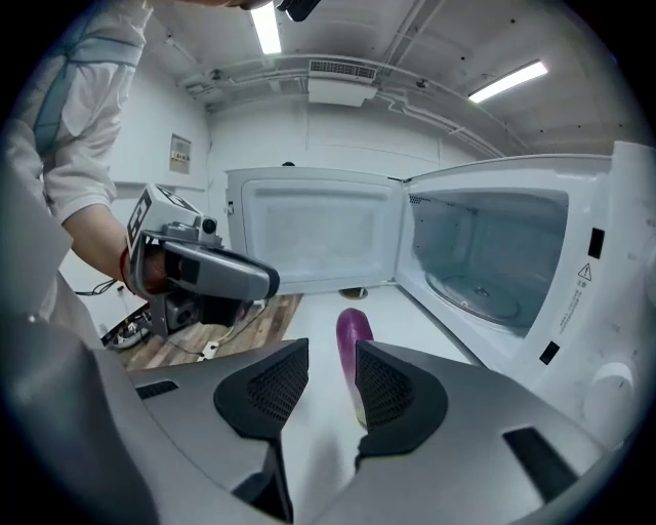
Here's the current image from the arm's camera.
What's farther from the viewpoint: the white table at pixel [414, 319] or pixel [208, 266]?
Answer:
The white table at pixel [414, 319].
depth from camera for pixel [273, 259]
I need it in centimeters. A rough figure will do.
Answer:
29cm.
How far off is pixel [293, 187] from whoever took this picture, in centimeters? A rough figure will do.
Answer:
25cm.
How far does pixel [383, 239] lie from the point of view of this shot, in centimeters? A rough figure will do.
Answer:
33cm.
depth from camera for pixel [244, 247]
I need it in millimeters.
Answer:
268mm.
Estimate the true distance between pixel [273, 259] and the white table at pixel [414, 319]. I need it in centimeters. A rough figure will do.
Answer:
29cm.
